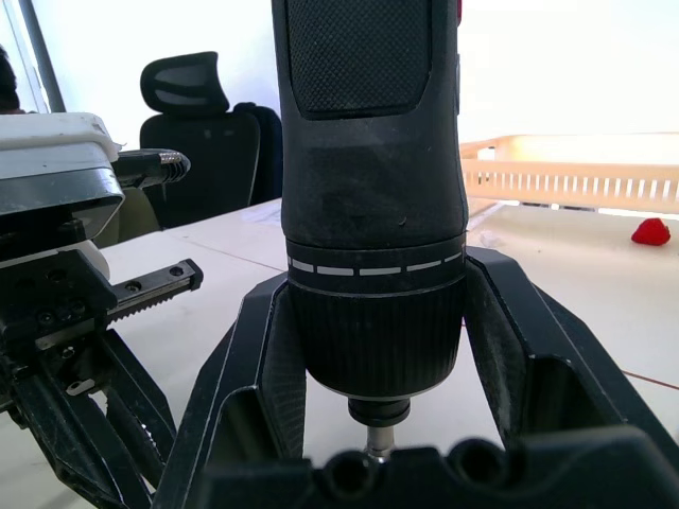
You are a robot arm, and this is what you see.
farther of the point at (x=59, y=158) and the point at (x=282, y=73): point at (x=59, y=158)
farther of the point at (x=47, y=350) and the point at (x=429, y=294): point at (x=47, y=350)
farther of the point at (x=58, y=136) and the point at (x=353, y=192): point at (x=58, y=136)
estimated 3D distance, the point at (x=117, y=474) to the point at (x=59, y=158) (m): 0.08
